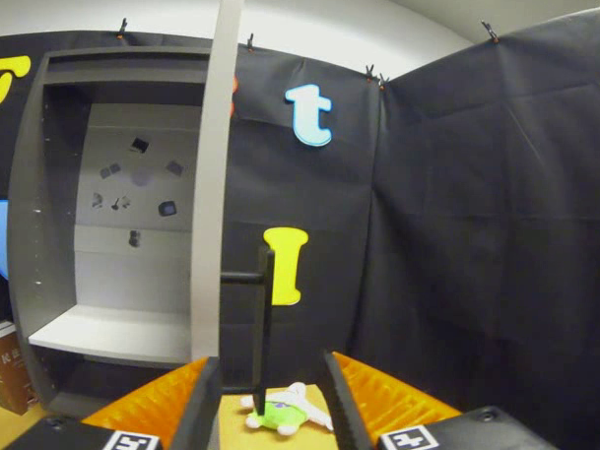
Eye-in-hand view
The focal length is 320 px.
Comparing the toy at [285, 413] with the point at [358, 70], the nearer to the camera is the toy at [285, 413].
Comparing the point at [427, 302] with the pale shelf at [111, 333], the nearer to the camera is the pale shelf at [111, 333].
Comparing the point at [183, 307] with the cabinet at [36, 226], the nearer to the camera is the cabinet at [36, 226].
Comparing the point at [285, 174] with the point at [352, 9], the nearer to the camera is the point at [285, 174].
